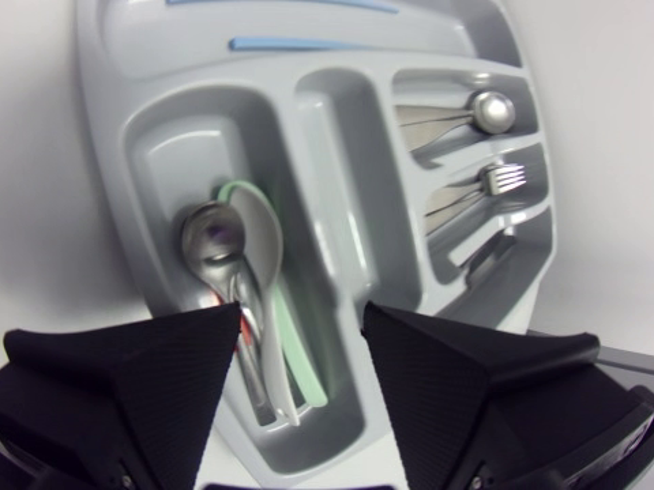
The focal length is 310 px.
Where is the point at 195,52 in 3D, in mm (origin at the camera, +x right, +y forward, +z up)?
(-62, 117, 92)

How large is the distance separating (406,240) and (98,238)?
5.55 inches

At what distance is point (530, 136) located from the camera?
0.23 m

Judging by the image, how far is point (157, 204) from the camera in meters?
0.12

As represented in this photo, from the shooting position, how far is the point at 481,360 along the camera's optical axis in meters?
0.05

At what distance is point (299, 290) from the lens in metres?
0.14

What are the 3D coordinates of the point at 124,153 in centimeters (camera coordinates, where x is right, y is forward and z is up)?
(-6.7, 8.4, 3.0)

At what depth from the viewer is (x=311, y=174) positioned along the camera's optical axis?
0.12 meters

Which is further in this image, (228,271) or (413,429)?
(228,271)

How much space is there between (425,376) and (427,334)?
12mm

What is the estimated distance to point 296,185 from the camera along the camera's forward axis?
11.3cm

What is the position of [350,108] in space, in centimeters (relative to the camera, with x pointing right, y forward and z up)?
(1.2, 13.7, 6.5)

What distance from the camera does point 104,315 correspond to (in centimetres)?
10.8

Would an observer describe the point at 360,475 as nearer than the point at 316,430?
No

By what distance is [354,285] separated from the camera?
0.17m

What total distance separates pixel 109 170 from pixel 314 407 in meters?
0.16

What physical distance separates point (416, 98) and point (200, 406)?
224 mm

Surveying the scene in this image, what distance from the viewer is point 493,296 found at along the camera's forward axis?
0.798 feet

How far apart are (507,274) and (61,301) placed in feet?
1.10

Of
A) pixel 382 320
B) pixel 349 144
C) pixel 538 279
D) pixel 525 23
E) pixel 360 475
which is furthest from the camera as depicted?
pixel 525 23

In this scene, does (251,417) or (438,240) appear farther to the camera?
(438,240)

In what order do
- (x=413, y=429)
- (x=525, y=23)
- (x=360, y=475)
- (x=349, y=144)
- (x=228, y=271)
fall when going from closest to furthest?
(x=413, y=429) < (x=228, y=271) < (x=349, y=144) < (x=360, y=475) < (x=525, y=23)
